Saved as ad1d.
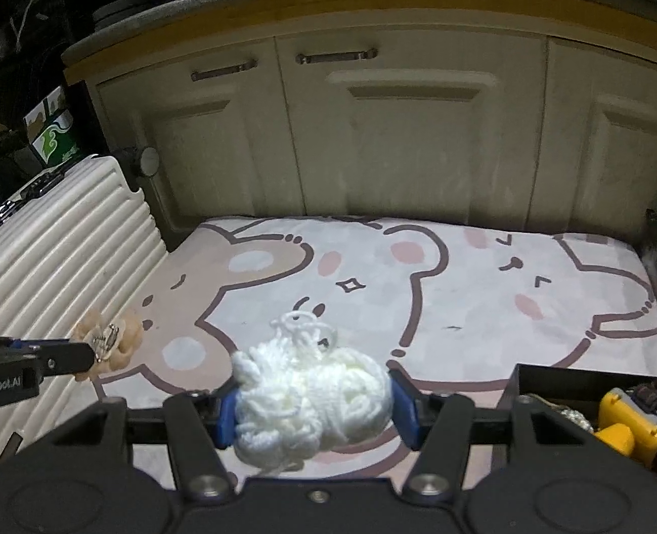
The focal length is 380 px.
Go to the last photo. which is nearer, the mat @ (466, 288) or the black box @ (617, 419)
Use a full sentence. In the comparison between the mat @ (466, 288) and the black box @ (617, 419), the closer to the camera is the black box.
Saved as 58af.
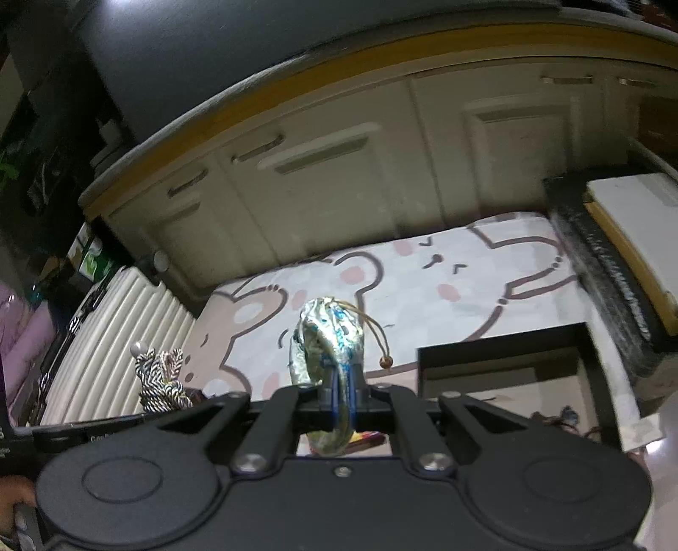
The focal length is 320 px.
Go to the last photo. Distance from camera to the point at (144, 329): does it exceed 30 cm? Yes
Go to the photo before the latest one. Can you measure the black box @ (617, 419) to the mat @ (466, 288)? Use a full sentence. From the black box @ (617, 419) to the mat @ (466, 288) it is 24.7 cm.
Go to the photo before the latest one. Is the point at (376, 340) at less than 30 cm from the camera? No
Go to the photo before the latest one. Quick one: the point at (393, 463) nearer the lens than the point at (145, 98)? Yes
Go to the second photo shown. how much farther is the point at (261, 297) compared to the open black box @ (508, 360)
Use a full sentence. The point at (261, 297) is farther from the camera than the open black box @ (508, 360) by 28.2 cm.
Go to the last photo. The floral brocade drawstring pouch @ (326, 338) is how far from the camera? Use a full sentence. Judging by eye, the floral brocade drawstring pouch @ (326, 338) is 12.6 cm from the camera.
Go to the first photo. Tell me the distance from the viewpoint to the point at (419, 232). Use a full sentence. The distance from the camera to the point at (419, 232) is 52.0 cm.
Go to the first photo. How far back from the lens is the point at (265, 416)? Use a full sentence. The distance from the camera to the point at (265, 416) is 10.6 cm.
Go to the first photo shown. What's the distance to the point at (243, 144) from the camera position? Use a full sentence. From where the picture was taken, the point at (243, 144) is about 55.8 cm away.
